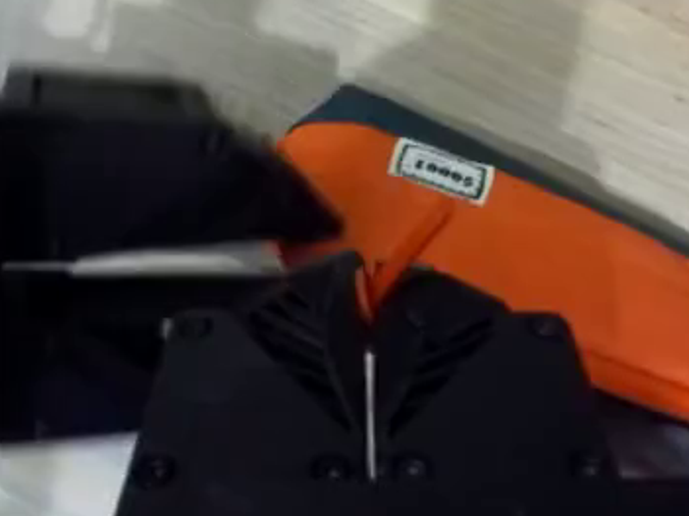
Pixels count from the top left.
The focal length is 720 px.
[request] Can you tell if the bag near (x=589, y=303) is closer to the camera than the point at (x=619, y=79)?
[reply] Yep
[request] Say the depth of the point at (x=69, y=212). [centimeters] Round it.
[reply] Close to 17 cm.
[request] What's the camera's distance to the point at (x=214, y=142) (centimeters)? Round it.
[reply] About 18 cm from the camera.
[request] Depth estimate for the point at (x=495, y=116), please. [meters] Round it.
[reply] The point at (x=495, y=116) sits about 0.30 m away.
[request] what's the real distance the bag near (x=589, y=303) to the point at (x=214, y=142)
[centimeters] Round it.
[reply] My estimate is 13 cm.
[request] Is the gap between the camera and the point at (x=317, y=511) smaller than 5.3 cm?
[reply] Nope
